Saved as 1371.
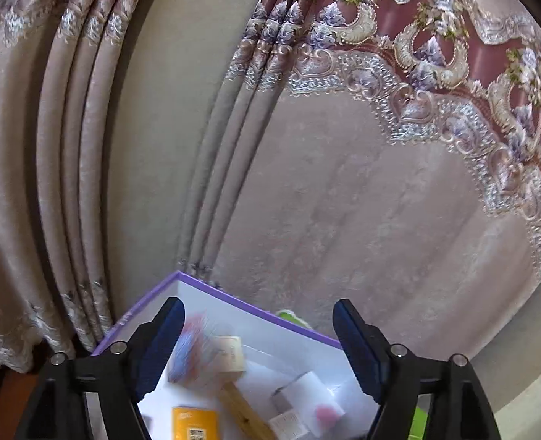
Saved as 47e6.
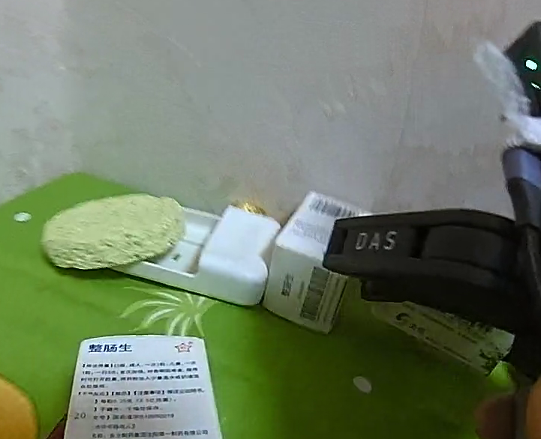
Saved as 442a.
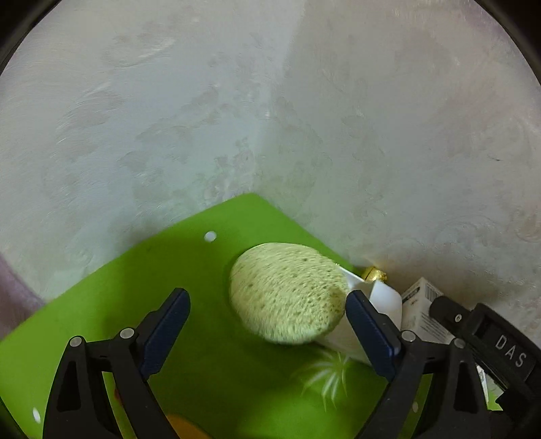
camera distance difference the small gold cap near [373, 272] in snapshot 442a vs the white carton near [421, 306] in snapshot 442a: 2.0 inches
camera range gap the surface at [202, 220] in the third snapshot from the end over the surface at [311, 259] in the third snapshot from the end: 4.3 inches
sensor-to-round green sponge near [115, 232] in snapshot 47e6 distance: 9.5 inches
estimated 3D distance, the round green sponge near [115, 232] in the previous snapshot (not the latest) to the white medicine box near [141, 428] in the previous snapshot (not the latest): 6.4 inches
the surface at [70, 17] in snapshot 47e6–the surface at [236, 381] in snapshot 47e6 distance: 10.4 inches
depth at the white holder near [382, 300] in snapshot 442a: 5.1 inches
